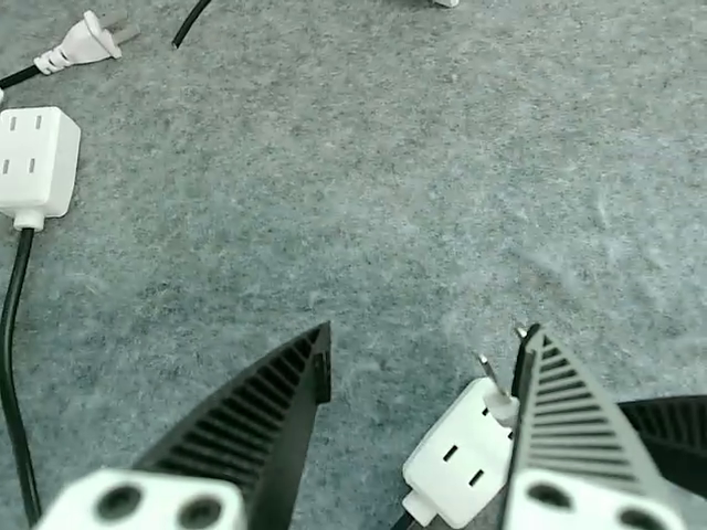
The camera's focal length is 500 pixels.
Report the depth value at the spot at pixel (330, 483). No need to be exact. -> 19 cm
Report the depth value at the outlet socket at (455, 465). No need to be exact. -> 18 cm
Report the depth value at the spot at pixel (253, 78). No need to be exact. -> 25 cm
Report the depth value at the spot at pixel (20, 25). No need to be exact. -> 26 cm
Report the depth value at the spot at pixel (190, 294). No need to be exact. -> 22 cm
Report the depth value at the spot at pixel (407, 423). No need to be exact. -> 20 cm
